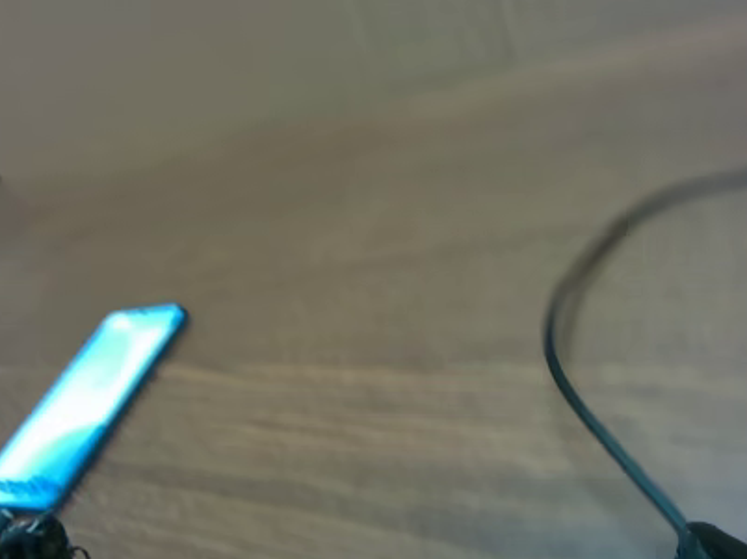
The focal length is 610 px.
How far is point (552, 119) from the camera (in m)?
0.443
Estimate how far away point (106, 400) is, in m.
0.369
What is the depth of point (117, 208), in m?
0.649
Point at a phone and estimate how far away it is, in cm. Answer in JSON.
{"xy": [36, 470], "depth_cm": 34.4}
